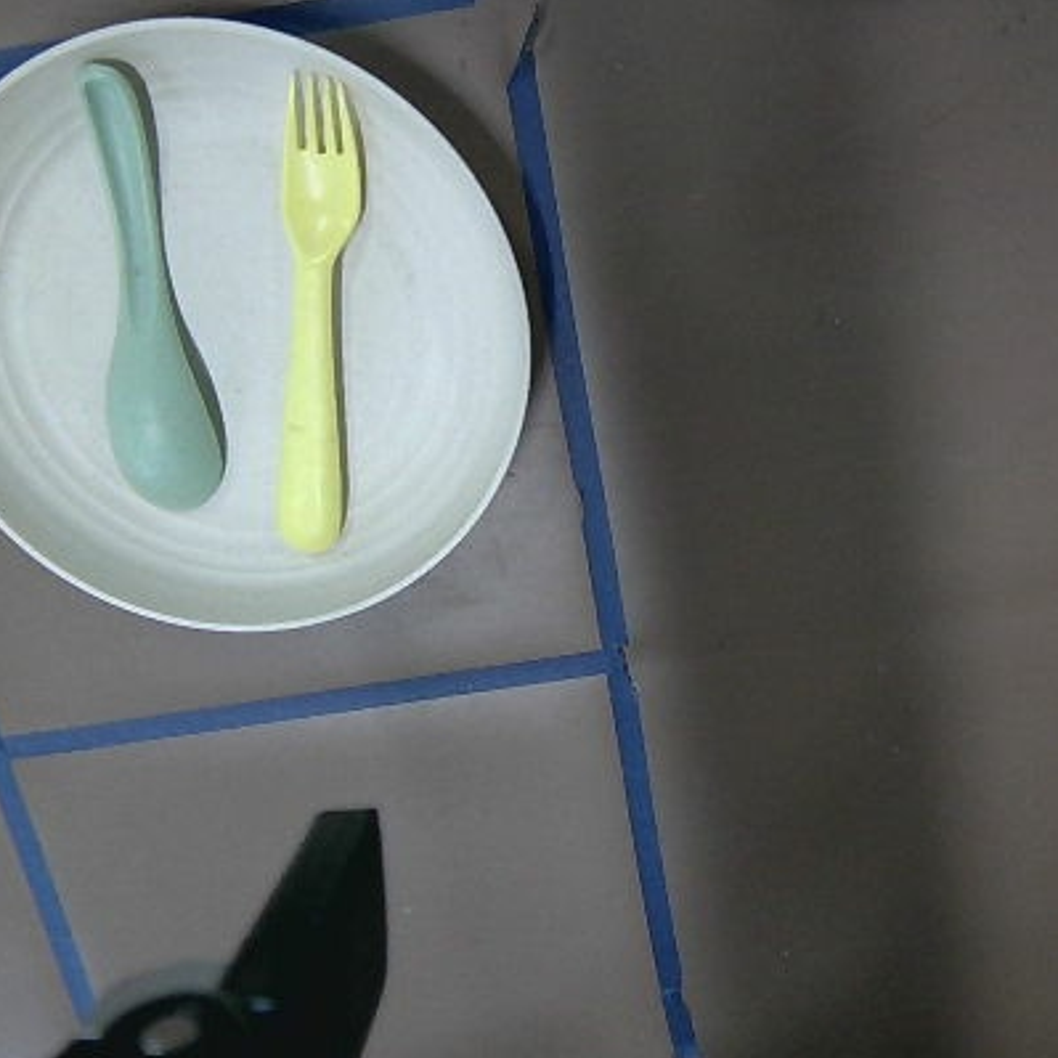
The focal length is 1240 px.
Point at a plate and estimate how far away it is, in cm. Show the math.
Location: (425, 338)
Opposite edges: (6, 534), (422, 118)
Size in pixels = sqrt((422 - 6)**2 + (534 - 118)**2) = 588 px
Real size ~ 20.4 cm
Depth = focal length * real size / size in pixels = 1240 * 20.4 / 588 = 43.0 cm
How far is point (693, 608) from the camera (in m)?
0.465
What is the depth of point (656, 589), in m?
0.463
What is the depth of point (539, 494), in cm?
45.2
